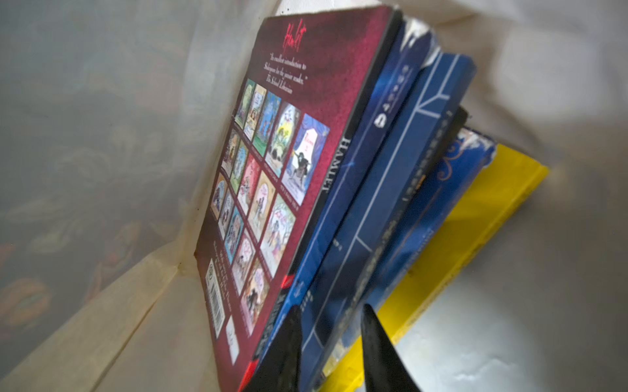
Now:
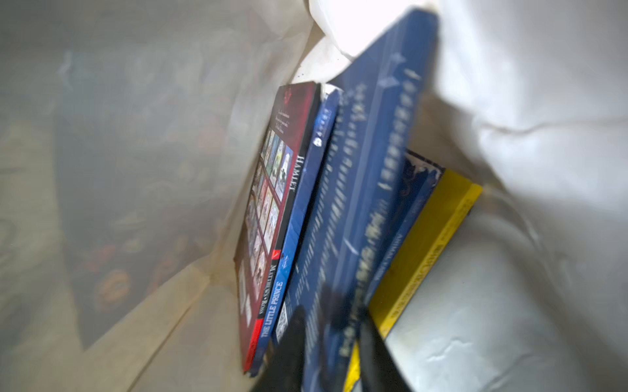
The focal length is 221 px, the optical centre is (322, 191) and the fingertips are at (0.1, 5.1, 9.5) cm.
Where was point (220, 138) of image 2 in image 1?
[176, 92]
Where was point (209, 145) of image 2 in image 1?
[159, 101]
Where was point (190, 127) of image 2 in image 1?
[124, 71]
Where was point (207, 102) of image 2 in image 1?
[148, 34]
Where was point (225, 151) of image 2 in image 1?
[184, 110]
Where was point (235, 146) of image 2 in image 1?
[198, 104]
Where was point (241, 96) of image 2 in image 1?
[201, 31]
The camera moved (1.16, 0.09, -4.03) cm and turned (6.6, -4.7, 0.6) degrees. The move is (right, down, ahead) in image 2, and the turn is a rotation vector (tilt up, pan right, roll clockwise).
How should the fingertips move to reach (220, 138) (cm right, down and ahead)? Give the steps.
Match in image 1: (176, 92)
Lens distortion: small, but non-square pixels can throw off triangulation
Estimated depth ≈ 21.3 cm
Right of the camera ≈ -9.9 cm
Down from the camera ≈ -4.8 cm
From the fingertips = (right, down, depth) - fingertips = (-9.9, -4.8, 21.3) - (0.1, 5.1, 9.5) = (-10.0, -9.9, 11.8) cm
Between the fingers? no
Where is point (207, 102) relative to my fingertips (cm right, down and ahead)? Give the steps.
Match in image 1: (148, 34)
Lens distortion: small
With the camera's turn undone = (148, 34) rotated by (-6.6, 4.7, -0.6) degrees = (185, 78)
Parallax in y = 78 - 102 = -24 px
Pixels from centre = 78 - 191 = -113 px
Depth = (focal length · move down - pixels from centre · move ahead) / parallax = (221 · 0.09 - (-113) · (-4.03)) / (-24) = (19.89 - 455.39) / (-24) = -435.5 / (-24) = 18.1 cm
Right of the camera ≈ -9.5 cm
Down from the camera ≈ -6.9 cm
From the fingertips = (right, down, depth) - fingertips = (-9.5, -6.9, 18.1) - (0.1, 5.1, 9.5) = (-9.6, -12.0, 8.6) cm
Between the fingers? no
